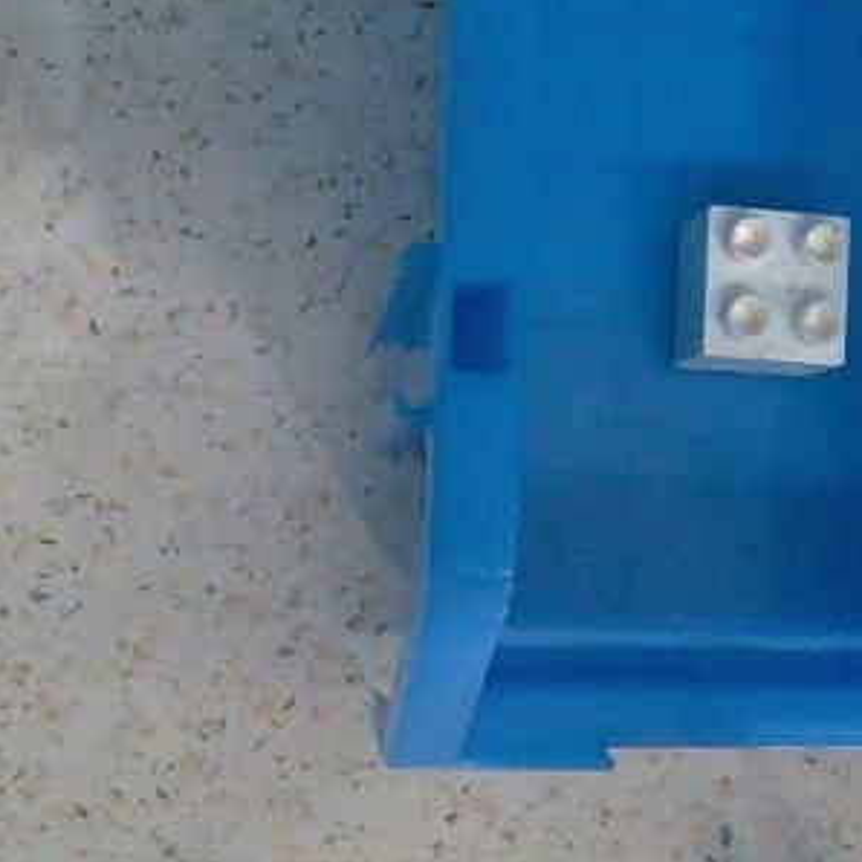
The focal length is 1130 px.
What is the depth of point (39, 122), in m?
0.236
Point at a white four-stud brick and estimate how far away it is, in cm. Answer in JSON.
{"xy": [770, 287], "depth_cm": 23.5}
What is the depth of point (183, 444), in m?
0.242
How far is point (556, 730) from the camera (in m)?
0.197
